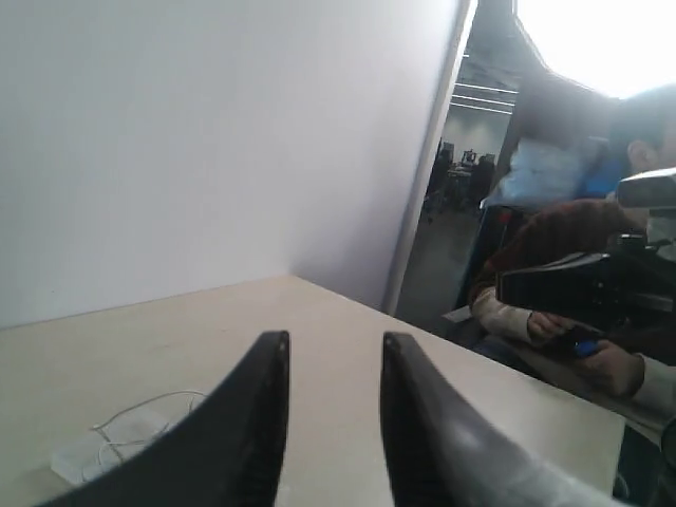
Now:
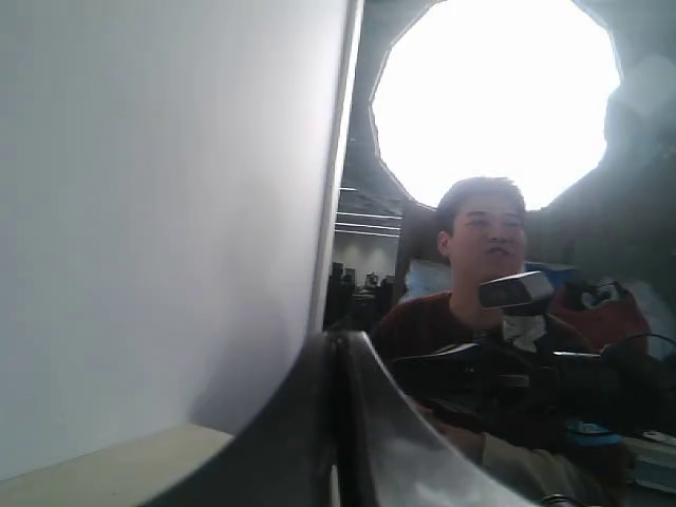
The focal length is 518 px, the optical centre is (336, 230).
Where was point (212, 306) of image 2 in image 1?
[320, 167]
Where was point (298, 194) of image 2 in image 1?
[417, 52]
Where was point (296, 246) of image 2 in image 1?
[408, 112]
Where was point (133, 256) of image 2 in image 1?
[248, 105]
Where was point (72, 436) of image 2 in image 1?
[190, 273]
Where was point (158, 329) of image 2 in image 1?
[269, 183]
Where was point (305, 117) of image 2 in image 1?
out of view
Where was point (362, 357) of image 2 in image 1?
on the gripper
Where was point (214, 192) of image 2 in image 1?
[332, 42]
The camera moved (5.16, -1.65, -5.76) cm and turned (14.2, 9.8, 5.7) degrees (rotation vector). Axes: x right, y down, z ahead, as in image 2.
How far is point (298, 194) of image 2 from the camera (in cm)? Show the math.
Same point in image 1: (417, 52)
Lens distortion: small
With the camera's turn undone = (417, 52) rotated by (-14.2, -9.8, -5.7) degrees = (315, 186)
Shift in x = 315 − 298 = 17 px
Pixels from centre = 315 − 336 = -21 px
Depth = (focal length × move right − pixels from centre × move ahead) / shift = (518 × 5.16 − (-21) × (-5.76)) / 17 = (2672.88 − 120.96) / 17 = 2551.92 / 17 = 150.1 cm
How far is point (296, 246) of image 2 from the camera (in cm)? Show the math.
Same point in image 1: (408, 112)
Lens distortion: small
With the camera's turn undone = (408, 112) rotated by (-14.2, -9.8, -5.7) degrees = (313, 241)
Shift in x = 313 − 296 = 17 px
Pixels from centre = 313 − 336 = -23 px
Depth = (focal length × move right − pixels from centre × move ahead) / shift = (518 × 5.16 − (-23) × (-5.76)) / 17 = (2672.88 − 132.48) / 17 = 2540.4 / 17 = 149.4 cm
